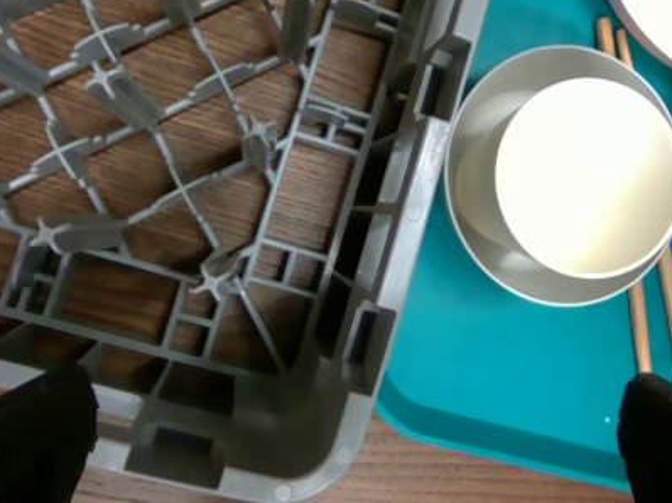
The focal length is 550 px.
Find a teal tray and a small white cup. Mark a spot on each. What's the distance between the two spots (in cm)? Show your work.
Teal tray: pixel (510, 368), depth ≈ 29.2 cm
Small white cup: pixel (569, 176), depth ≈ 20.9 cm
Offset in the image plane ≈ 9.9 cm
Depth offset = 29.2 − 20.9 = 8.3 cm
Total distance = √(offset in the image plane² + depth offset²) = √(9.9² + 8.3²) = 12.9 cm
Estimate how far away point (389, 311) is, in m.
0.18
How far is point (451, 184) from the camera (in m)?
0.24
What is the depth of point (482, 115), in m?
0.24
